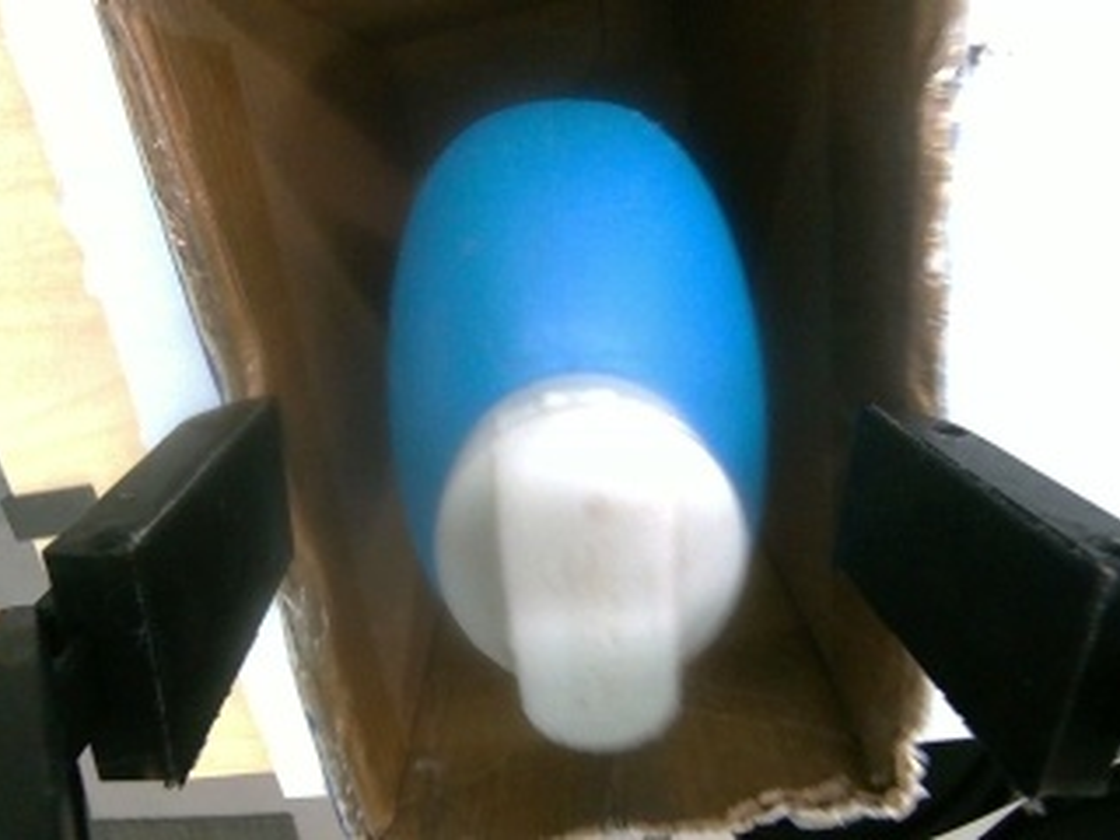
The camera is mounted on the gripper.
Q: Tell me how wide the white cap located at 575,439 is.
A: 1.2 inches.
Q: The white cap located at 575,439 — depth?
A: 2.8 inches.
